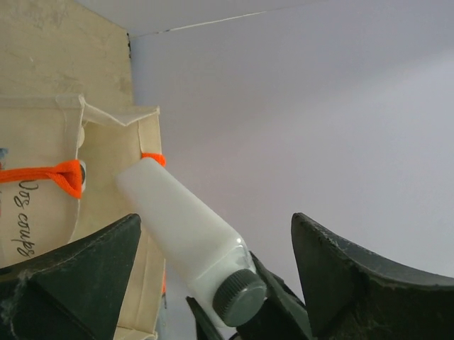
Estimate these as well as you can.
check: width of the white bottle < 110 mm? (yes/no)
Yes

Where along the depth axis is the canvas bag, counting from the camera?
272 mm

